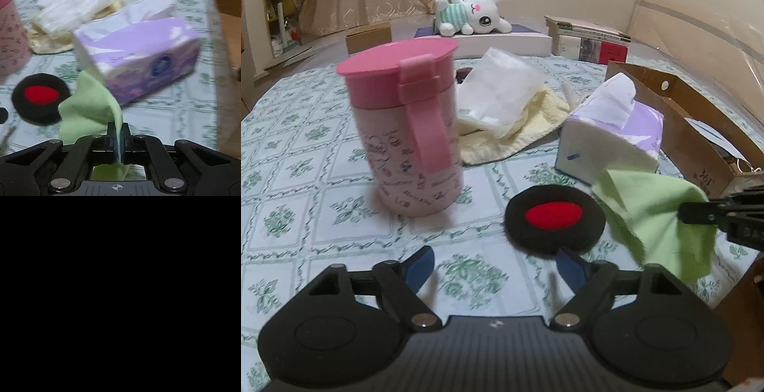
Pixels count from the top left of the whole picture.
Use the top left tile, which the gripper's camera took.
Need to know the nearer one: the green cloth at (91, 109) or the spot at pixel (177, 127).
green cloth at (91, 109)
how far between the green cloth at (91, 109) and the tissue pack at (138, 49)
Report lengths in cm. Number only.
8.0
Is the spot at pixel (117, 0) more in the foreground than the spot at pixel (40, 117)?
no
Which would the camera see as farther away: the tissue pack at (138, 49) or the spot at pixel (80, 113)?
tissue pack at (138, 49)
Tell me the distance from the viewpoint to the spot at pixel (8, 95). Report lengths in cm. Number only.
24.6
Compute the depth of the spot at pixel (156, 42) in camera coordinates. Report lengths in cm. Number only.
19.5
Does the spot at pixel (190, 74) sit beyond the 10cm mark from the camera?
yes
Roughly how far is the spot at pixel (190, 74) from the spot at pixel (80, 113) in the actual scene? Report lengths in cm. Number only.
16.4
